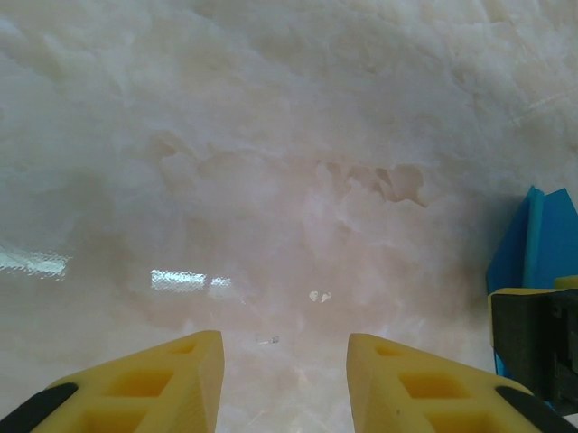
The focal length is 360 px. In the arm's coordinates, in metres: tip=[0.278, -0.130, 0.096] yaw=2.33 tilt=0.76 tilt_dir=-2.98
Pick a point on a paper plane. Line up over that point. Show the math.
Paper plane: at (535, 241)
Going straight down, the gripper lands at: (199, 314)
Error right in the image ≈ 0.223 m
Error up in the image ≈ 0.043 m
Image right, in the arm's axes = (cos(yaw), sin(yaw)) = (cos(2.33), sin(2.33)) = (-0.688, 0.725)
Image up, in the arm's axes = (-sin(yaw), cos(yaw)) = (-0.725, -0.688)
Move = error right × image right + error up × image up = 0.223 × (-0.688, 0.725) + 0.043 × (-0.725, -0.688) = (-0.185, 0.132) m
Target = tip + move = (0.278, -0.130) + (-0.185, 0.132) = (0.093, 0.002) m
Length of the move = √((-0.185)² + 0.132²) = 0.227 m
Lined up already (within 0.02 m)? 0.227 ≥ 0.02, so no
